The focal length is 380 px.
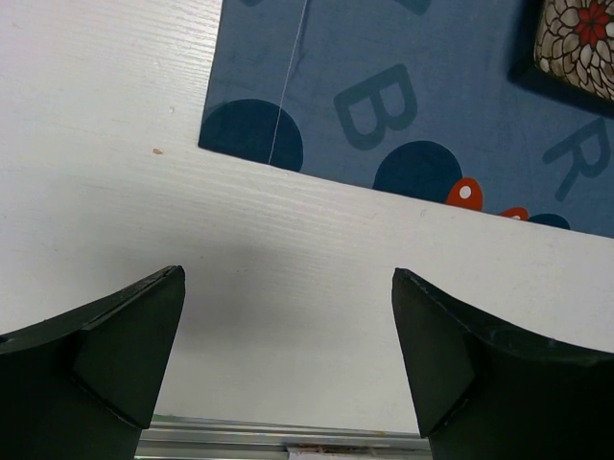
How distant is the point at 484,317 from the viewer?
0.305 feet

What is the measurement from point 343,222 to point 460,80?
13.2 centimetres

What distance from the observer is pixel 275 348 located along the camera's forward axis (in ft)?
0.993

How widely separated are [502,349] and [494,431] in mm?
17

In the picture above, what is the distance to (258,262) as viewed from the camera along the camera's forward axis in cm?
28.2

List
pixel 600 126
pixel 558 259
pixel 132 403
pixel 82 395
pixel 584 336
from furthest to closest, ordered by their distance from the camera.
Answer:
pixel 584 336 > pixel 558 259 > pixel 600 126 > pixel 132 403 > pixel 82 395

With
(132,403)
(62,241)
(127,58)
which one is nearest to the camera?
(132,403)

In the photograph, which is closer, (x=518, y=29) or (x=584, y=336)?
(x=518, y=29)

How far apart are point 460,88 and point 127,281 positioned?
27.9cm

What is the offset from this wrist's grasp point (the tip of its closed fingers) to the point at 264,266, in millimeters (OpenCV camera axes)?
(-21, 8, 134)

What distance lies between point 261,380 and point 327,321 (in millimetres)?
74

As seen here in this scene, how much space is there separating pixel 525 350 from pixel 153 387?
0.107 metres

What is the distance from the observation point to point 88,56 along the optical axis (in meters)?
0.231

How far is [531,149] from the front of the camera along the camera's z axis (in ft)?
0.954

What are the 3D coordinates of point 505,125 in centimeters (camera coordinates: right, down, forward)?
(15.5, -8.2, 28.2)

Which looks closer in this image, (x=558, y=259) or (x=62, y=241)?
(x=62, y=241)

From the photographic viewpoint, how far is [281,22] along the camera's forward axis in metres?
0.242

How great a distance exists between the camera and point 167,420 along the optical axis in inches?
11.99

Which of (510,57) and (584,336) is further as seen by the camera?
(584,336)

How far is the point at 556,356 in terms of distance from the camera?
6.3 cm

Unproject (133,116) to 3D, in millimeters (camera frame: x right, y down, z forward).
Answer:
(-108, -76, 244)

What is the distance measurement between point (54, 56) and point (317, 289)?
0.234 m

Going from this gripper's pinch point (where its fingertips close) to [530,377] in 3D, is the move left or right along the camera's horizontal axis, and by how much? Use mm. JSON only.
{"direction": "right", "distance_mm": 41}

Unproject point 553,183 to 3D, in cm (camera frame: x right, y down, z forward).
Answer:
(20.5, -4.0, 30.1)

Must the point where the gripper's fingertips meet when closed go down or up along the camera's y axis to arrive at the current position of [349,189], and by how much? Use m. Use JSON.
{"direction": "up", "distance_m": 0.049}

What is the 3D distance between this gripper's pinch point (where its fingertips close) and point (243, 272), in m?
0.139

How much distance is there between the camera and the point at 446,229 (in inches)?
11.78
